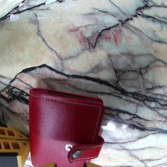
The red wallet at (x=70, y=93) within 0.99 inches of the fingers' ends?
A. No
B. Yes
A. No
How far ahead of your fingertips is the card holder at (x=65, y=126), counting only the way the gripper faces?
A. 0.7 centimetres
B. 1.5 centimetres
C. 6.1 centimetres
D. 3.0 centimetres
D. 3.0 centimetres
